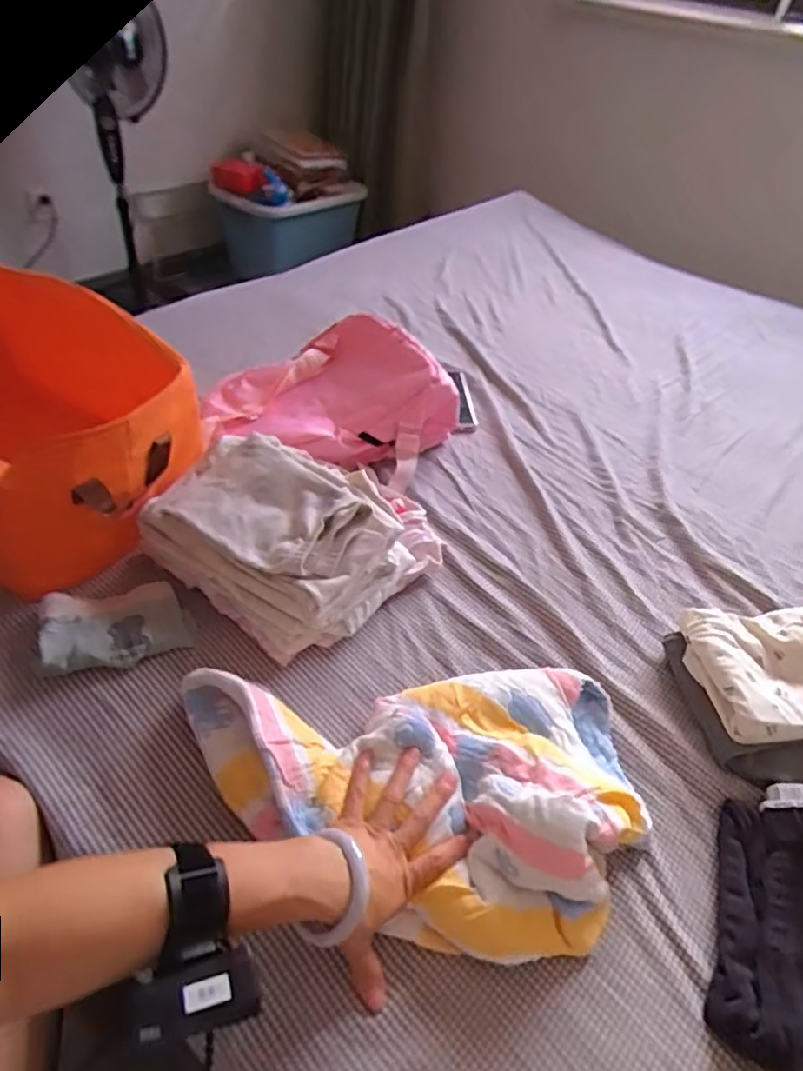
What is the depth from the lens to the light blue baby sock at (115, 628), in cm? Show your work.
Edges: (37, 636), (188, 619)
Real span across the view ~ 16.0 cm
Apparent span = sqrt((188 - 37)**2 + (636 - 619)**2) = 152 px
Focal length ~ 640 px
Depth = focal length * real span / apparent span = 640 * 16.0 / 152 = 67.4 cm
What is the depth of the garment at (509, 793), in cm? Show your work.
Edges: (231, 814), (650, 814)
Real span across the view ~ 36.0 cm
Apparent span = 650 - 231 = 419 px
Depth = focal length * real span / apparent span = 640 * 36.0 / 419 = 55.0 cm
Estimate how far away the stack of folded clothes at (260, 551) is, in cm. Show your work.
Edges: (196, 466), (374, 612)
Real span across the view ~ 26.9 cm
Apparent span = sqrt((374 - 196)**2 + (612 - 466)**2) = 230 px
Depth = focal length * real span / apparent span = 640 * 26.9 / 230 = 74.9 cm
